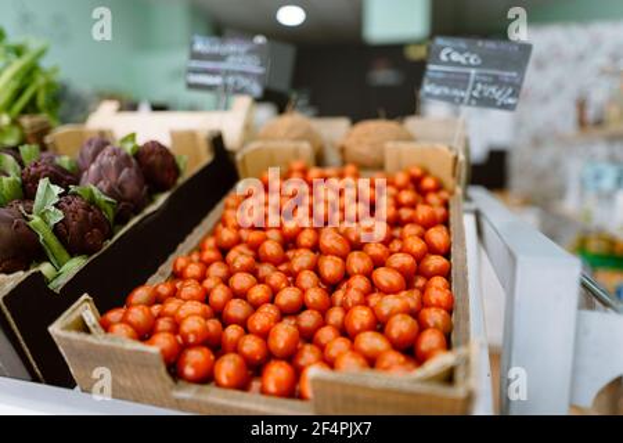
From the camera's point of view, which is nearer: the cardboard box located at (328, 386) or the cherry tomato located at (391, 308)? That would be the cardboard box.
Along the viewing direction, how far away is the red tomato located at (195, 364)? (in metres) The red tomato located at (195, 364) sits about 0.541 m away.
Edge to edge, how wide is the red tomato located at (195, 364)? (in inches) 1.2 in
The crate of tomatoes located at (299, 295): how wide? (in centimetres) Close to 24.2 cm.
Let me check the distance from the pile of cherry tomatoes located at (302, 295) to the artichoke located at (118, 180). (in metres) About 0.255 m, straight-line.
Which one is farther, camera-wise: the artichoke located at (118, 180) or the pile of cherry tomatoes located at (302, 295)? I think the artichoke.
